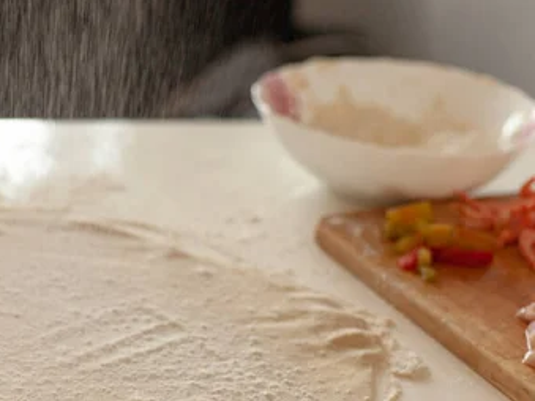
<question>If you stretched a string from the sliced red pepper at (463, 256) straight to the spot at (445, 98), how long would it be in cm?</question>
<answer>21.8 centimeters or so.</answer>
<question>Range to the sliced red pepper at (463, 256) in cm?</question>
<answer>Around 101.0 centimeters.</answer>
<question>How far away does the spot at (445, 98) sit from the point where this was shot in cm?</question>
<answer>The spot at (445, 98) sits about 119.5 centimeters away.</answer>
<question>What's the distance to the spot at (336, 229) from the camera position in cm?</question>
<answer>Looks like 105.3 centimeters.</answer>
<question>Along the viewing direction, how far away is the spot at (29, 161) in cm?</question>
<answer>117.5 centimeters.</answer>
